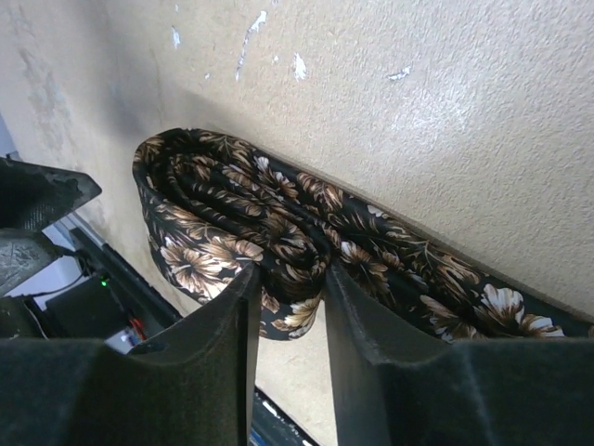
* **range to the point at (564, 346) (mm):** 34
* **far object the point at (368, 320) vs the point at (389, 288):** point at (389, 288)
* **the point at (252, 63) depth (mm):** 145
* **the point at (217, 160) depth estimate (mm):** 171
* **the point at (151, 303) distance to camera (mm):** 364
* **estimated depth of the point at (472, 268) (mm):** 110
